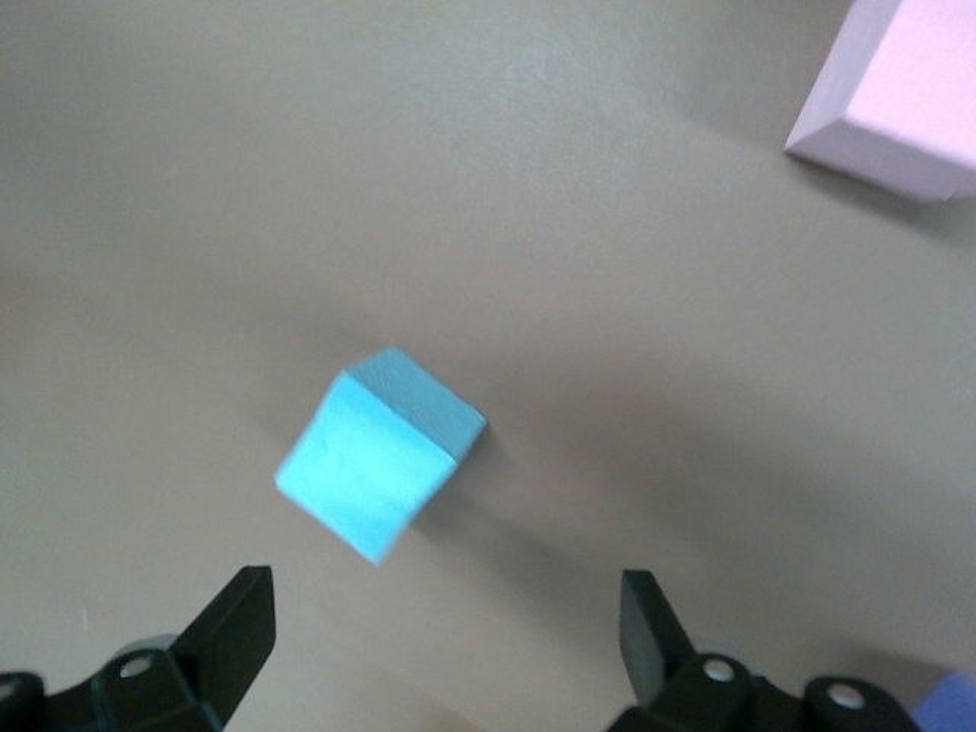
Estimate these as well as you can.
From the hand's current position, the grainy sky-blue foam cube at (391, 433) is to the left.
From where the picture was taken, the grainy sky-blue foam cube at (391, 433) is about ten inches away.
